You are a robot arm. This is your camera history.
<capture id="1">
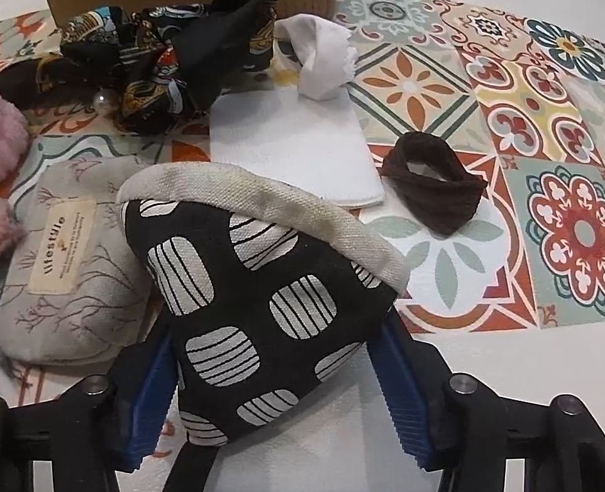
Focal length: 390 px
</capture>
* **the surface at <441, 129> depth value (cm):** 20
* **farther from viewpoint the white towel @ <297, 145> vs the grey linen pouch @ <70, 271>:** white towel
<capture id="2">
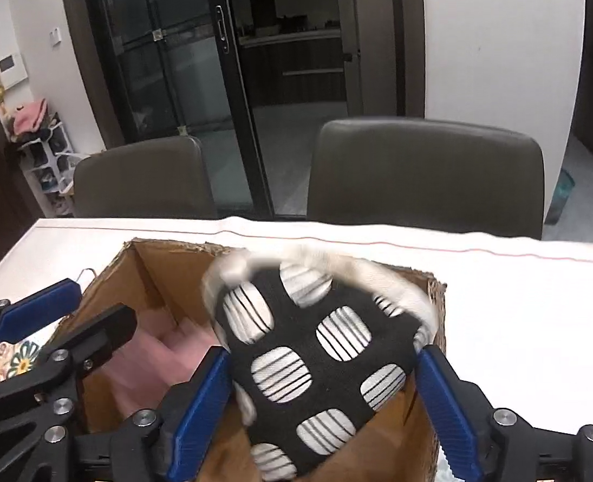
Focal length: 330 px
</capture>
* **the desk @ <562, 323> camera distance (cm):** 27
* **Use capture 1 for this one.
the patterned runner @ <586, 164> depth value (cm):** 19
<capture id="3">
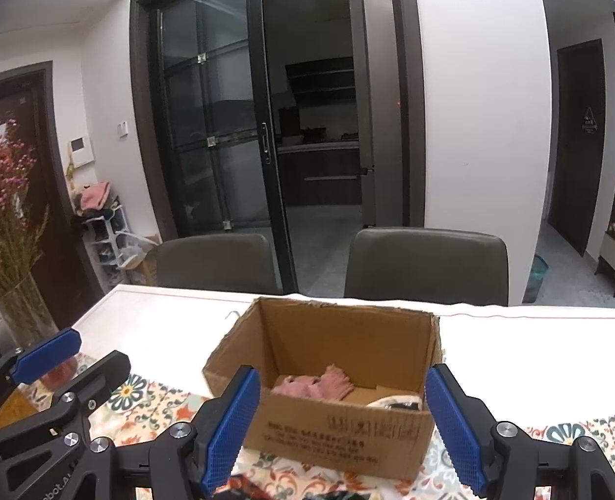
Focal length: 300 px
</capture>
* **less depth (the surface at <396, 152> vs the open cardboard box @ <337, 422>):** open cardboard box @ <337, 422>
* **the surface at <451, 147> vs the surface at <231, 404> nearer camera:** surface at <231, 404>
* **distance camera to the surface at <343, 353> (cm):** 38
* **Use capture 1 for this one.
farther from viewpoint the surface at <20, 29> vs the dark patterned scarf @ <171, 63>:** surface at <20, 29>
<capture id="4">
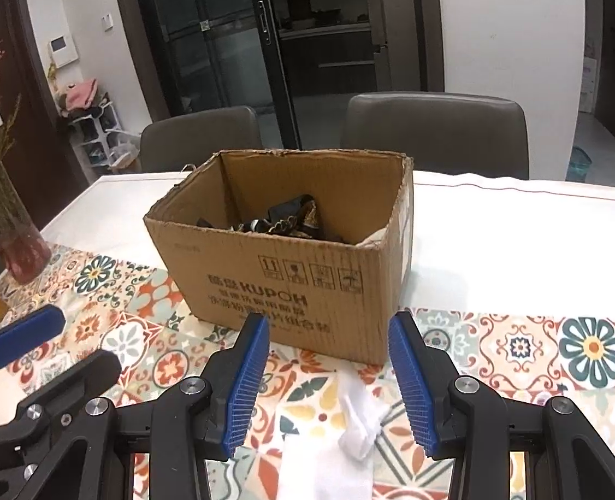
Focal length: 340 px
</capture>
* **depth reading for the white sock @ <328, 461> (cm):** 24
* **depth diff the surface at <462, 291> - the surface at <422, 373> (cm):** 27
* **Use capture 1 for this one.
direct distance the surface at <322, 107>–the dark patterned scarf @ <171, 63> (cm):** 8
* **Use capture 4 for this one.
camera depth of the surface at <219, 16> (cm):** 130
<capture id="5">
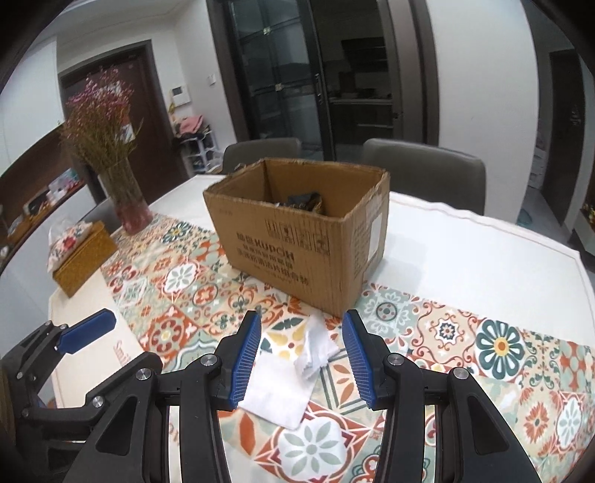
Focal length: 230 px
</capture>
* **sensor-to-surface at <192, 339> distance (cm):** 30
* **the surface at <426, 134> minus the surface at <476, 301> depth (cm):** 80
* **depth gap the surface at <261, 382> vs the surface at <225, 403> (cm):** 17
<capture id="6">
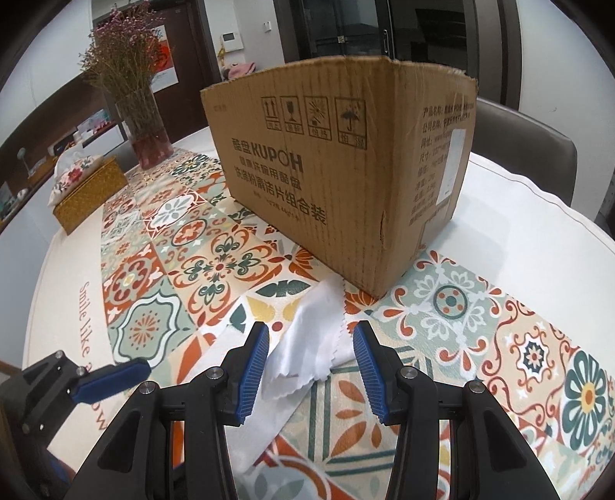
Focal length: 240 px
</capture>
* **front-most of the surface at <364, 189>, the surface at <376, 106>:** surface at <376, 106>
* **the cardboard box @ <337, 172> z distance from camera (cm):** 12
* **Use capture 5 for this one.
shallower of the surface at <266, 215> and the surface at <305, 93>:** surface at <266, 215>
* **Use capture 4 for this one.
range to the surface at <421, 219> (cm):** 46
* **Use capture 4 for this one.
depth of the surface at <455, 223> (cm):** 44
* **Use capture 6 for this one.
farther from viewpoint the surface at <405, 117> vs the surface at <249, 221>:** surface at <249, 221>
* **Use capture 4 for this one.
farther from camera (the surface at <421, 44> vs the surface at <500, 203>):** surface at <421, 44>
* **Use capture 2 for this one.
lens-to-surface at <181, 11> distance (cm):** 112
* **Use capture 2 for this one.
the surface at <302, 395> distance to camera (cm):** 11
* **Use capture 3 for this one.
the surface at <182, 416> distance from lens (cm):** 39
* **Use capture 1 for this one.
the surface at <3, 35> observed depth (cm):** 26
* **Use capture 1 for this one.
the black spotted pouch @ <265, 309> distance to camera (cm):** 10
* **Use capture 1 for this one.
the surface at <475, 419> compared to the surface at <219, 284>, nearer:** surface at <475, 419>
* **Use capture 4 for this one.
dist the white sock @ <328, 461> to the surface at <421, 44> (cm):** 144
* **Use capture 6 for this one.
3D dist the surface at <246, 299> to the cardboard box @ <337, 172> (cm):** 13
